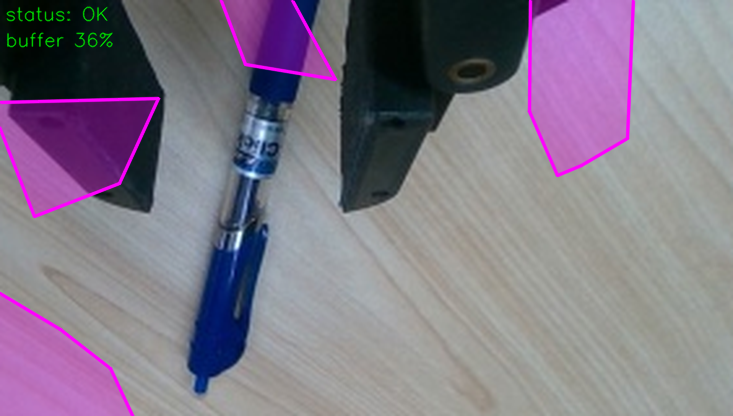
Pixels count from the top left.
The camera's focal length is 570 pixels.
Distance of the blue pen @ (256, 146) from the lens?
139 mm
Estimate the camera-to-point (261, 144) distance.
138 mm
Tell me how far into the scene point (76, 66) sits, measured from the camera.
70 mm
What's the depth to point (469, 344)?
192 mm
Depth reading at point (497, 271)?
182 mm
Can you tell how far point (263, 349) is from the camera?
177 mm
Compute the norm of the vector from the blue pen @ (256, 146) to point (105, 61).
63 mm
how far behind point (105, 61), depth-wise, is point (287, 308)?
95 mm
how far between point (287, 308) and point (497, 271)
66 mm
